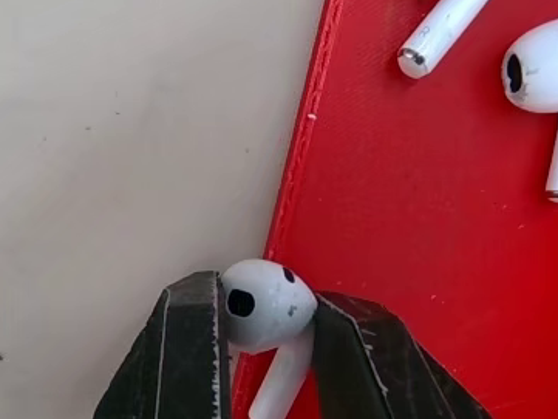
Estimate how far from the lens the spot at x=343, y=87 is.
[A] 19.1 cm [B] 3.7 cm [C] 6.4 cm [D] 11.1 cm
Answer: D
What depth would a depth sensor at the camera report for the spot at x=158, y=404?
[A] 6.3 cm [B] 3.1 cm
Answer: A
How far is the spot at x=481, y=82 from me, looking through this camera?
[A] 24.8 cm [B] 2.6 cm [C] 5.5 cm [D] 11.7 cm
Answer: D
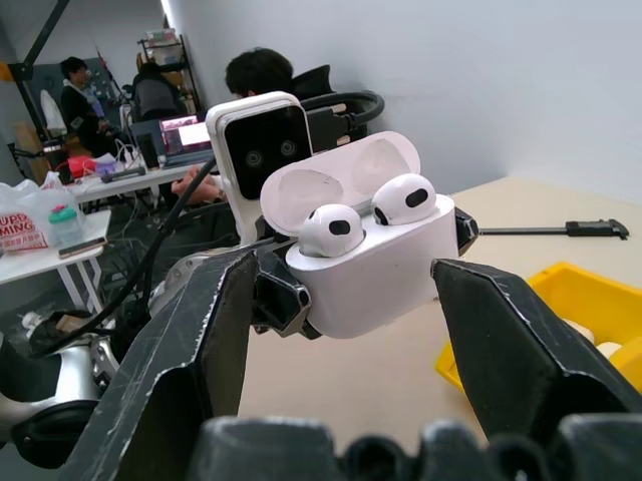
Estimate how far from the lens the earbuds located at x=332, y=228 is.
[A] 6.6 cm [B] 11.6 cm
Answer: B
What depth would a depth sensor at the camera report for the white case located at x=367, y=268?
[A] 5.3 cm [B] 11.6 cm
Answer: B
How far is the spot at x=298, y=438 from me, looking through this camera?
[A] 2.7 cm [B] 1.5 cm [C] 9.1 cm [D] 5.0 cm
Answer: D
